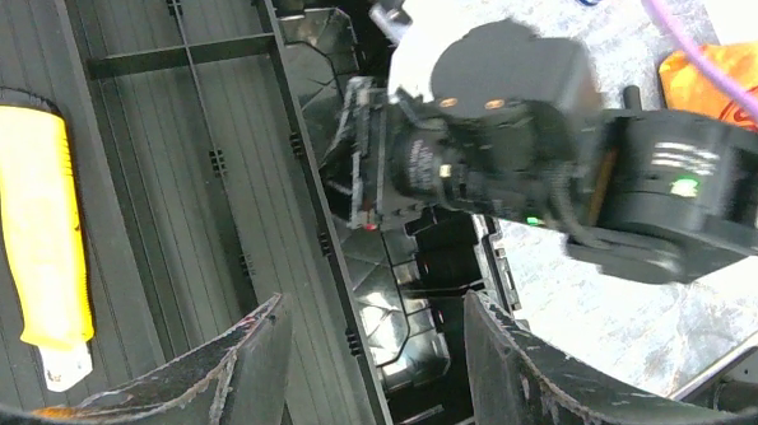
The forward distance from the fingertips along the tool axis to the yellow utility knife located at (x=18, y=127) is 10.4 centimeters.
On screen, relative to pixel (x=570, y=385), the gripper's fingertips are higher.
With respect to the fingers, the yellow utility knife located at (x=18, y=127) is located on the left.
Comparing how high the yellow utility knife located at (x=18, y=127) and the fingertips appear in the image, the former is higher.
